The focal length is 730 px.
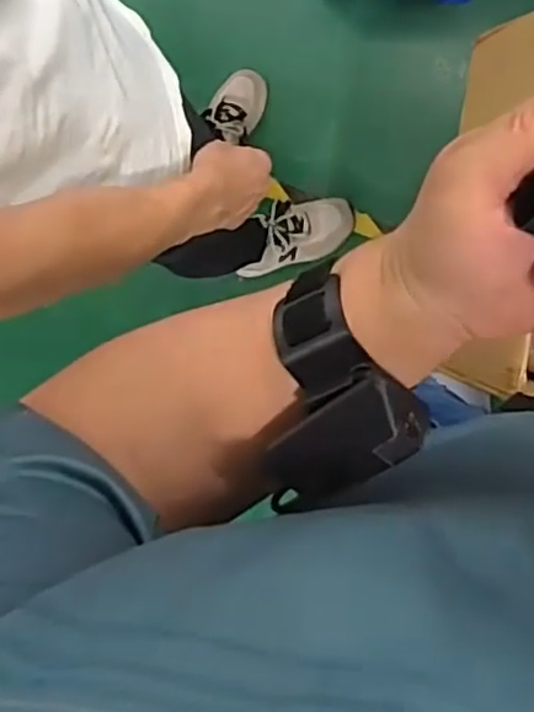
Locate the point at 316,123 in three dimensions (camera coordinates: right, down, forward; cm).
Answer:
(10.0, -49.3, 148.3)

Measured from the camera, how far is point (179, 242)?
583 millimetres

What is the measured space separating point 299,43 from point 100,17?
952mm

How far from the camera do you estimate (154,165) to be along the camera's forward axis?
63.4 centimetres

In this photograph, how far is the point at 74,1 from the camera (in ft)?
1.768

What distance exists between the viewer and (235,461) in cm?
36.7

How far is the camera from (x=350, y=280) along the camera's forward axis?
0.320 m

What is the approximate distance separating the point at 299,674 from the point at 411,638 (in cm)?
4.2

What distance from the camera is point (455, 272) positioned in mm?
278

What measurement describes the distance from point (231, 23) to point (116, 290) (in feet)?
1.948

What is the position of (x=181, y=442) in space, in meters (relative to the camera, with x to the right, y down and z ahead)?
(-0.035, 0.033, 0.362)

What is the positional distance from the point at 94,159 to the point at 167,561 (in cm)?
38.0

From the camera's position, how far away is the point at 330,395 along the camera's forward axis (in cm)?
32.2

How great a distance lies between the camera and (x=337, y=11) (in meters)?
1.397

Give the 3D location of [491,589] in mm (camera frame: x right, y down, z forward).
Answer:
(88, 85, 299)

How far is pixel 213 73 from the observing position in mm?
1450
